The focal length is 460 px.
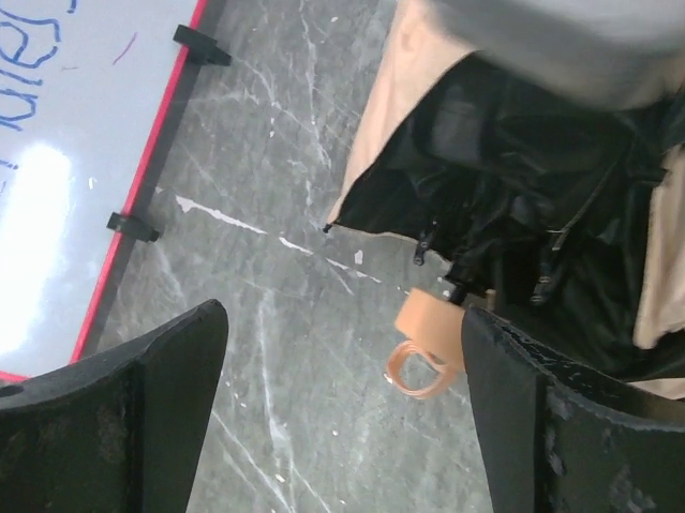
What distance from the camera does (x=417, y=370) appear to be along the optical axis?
0.256 m

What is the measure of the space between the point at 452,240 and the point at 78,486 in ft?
0.651

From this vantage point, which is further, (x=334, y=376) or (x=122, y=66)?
(x=122, y=66)

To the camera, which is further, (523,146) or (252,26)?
(252,26)

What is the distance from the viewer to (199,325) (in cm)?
12.5

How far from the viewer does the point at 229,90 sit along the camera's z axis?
372mm

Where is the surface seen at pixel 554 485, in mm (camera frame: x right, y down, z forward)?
(36, 39, 76)

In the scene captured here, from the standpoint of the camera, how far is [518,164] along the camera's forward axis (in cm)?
17.3

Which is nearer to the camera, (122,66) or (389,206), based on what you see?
(389,206)

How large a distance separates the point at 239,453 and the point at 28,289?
0.204 m

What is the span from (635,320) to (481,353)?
83 mm

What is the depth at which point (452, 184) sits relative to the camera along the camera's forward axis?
0.211m

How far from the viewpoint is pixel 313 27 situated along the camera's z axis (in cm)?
34.2

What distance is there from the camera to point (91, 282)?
14.35 inches

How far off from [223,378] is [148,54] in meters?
0.249

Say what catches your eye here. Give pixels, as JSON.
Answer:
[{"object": "pale orange handle", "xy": [432, 326]}]

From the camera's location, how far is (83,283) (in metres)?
0.363

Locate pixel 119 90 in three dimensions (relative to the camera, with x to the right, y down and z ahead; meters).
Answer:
(-0.167, -0.125, 0.354)
